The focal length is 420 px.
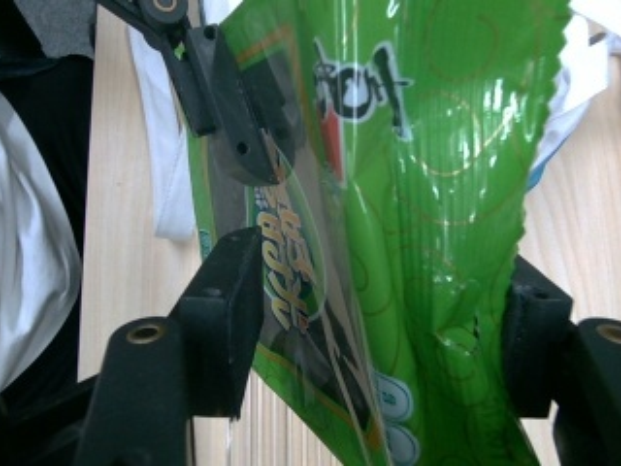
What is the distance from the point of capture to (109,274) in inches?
12.31

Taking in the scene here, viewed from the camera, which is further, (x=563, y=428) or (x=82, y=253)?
(x=82, y=253)

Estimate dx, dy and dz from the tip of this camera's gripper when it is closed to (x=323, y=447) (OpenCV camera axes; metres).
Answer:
(-0.002, 0.143, 0.181)

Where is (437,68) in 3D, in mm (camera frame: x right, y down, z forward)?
(19, -25, 63)

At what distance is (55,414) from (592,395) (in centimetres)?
8.1

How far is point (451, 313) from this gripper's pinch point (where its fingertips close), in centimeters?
4.5

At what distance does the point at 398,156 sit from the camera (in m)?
0.066

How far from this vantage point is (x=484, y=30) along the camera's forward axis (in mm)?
61

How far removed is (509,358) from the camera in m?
0.075

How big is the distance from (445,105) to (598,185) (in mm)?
330

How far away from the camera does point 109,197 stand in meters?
0.321

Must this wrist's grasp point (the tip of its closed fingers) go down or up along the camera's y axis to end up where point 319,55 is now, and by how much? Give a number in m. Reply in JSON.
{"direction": "up", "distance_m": 0.041}

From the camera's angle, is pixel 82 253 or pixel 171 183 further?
pixel 82 253

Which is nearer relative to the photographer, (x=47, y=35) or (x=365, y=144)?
(x=365, y=144)

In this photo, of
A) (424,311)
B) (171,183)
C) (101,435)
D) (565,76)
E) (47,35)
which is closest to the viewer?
(101,435)

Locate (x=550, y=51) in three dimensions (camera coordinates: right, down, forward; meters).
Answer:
(0.036, -0.027, 0.062)

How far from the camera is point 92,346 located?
1.001 feet

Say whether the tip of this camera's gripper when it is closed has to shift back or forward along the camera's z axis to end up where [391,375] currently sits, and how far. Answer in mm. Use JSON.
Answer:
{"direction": "back", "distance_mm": 36}

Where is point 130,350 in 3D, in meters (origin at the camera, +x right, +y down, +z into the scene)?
(-0.027, 0.018, 0.065)

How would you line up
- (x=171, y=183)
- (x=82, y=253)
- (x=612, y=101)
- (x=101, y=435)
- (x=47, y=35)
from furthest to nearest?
(x=47, y=35), (x=82, y=253), (x=612, y=101), (x=171, y=183), (x=101, y=435)

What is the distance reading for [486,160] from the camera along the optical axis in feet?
0.211

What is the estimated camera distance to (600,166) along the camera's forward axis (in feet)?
1.065

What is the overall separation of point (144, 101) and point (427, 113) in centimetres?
31.5

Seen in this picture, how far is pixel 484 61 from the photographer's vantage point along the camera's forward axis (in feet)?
0.205

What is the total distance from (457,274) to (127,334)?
0.054m

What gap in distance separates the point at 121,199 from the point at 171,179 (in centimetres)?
8.2
